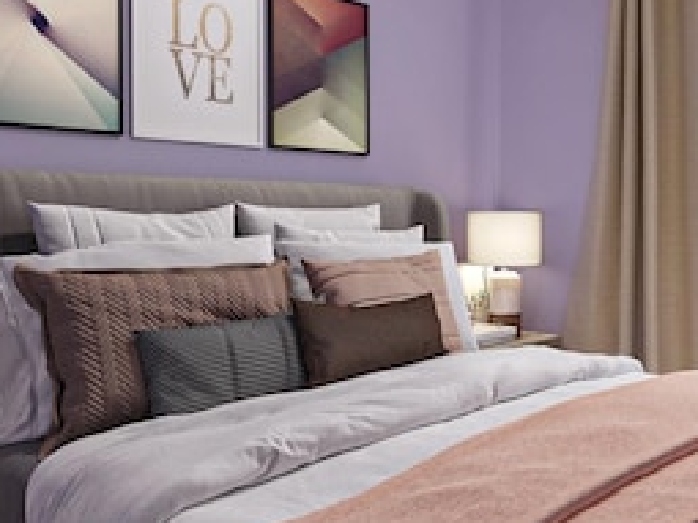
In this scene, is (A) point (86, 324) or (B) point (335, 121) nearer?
(A) point (86, 324)

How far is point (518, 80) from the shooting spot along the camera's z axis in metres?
4.11

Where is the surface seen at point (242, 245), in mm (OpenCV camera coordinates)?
(-295, -52, 2533)

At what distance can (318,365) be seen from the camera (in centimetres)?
231

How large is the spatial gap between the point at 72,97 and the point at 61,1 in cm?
30

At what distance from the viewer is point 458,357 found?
2.54 metres

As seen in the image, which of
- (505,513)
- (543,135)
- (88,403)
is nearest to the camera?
(505,513)

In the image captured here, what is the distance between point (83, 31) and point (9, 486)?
1490 mm

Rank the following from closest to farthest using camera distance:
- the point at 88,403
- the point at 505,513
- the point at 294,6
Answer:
1. the point at 505,513
2. the point at 88,403
3. the point at 294,6

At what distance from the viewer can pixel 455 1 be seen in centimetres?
403

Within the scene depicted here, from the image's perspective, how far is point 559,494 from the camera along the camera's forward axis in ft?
4.54

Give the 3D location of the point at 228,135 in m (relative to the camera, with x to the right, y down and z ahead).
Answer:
(-0.42, -0.47, 3.19)

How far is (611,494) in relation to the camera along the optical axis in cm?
143

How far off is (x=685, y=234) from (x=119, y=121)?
7.34 feet

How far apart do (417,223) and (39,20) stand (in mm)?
1634

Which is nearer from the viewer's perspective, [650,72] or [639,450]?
[639,450]

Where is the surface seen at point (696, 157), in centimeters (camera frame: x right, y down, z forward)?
(144, -43, 329)

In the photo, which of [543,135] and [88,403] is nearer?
[88,403]

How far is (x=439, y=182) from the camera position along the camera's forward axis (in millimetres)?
4013

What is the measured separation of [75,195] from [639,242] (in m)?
2.24

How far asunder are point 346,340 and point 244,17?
1.47m

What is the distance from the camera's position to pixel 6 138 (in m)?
2.70

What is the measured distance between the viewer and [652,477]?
1.51m
